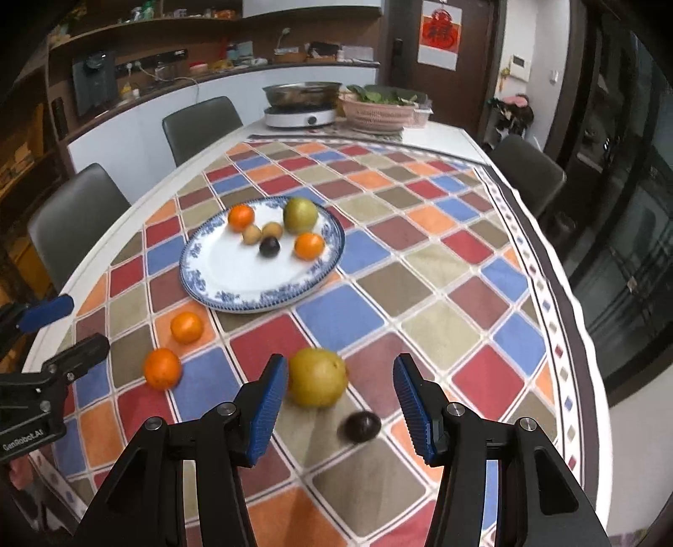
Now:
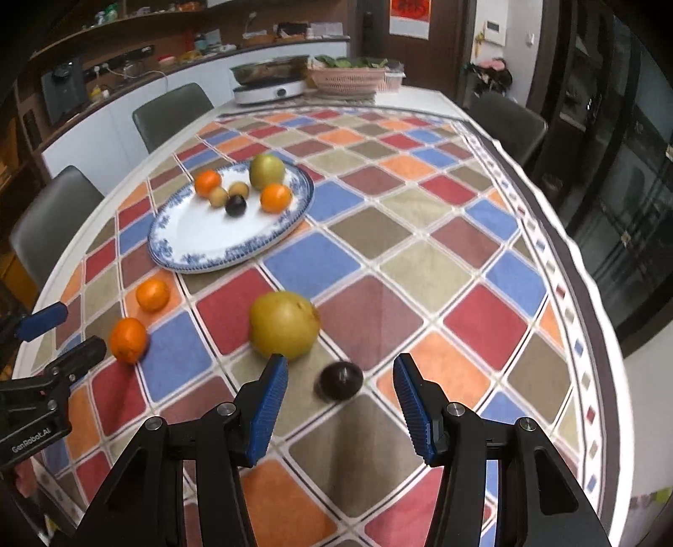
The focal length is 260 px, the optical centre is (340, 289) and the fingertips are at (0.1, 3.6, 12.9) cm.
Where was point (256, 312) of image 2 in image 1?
[296, 367]
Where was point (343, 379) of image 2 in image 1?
[364, 426]
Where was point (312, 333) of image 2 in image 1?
[343, 389]
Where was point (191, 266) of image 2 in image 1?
[226, 304]
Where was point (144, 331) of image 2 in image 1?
[178, 362]
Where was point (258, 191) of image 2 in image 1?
[291, 234]
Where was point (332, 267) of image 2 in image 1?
[359, 322]
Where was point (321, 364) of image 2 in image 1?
[346, 412]
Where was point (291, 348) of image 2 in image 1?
[324, 400]
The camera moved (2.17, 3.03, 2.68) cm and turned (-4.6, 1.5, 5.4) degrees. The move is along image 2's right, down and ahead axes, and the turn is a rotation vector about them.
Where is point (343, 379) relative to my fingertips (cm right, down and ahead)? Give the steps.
Match in image 1: (364, 426)
Lens distortion: too large to triangulate
Estimated depth ≈ 15.4 cm
Right of the camera ≈ 0.2 cm
Down from the camera ≈ 5.5 cm
Offset = (right, down, depth) − fingertips = (0.2, 5.5, 15.4) − (0.1, 3.6, 12.9) = (0.1, 1.9, 2.5) cm
Would the fingertips close on that exact spot? no
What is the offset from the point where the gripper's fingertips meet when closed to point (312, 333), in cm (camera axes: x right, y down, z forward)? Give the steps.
Match in image 1: (343, 389)
Lens distortion: small
Without the rotation = (343, 389) rotated by (4.6, -1.5, -5.4) degrees = (344, 365)
Parallax in x = 344 − 312 = 32 px
Pixels from centre = 344 − 340 = 4 px
Depth = (focal length × move right − pixels from centre × move ahead) ÷ parallax = (260 × 2.17 − 4 × 2.68) ÷ 32 = (564.2 − 10.72) ÷ 32 = 553.48 ÷ 32 = 17.3 cm
Right of the camera = (x − centre x) × depth ÷ focal length = (312 − 340) × 17.3 ÷ 260 = -1.9 cm
Down from the camera = (y − centre y) × depth ÷ focal length = (333 − 289) × 17.3 ÷ 260 = 2.9 cm
Offset = (right, down, depth) − fingertips = (-1.9, 2.9, 17.3) − (0.1, 3.6, 12.9) = (-2.0, -0.7, 4.4) cm
Would the fingertips close on that exact spot? no
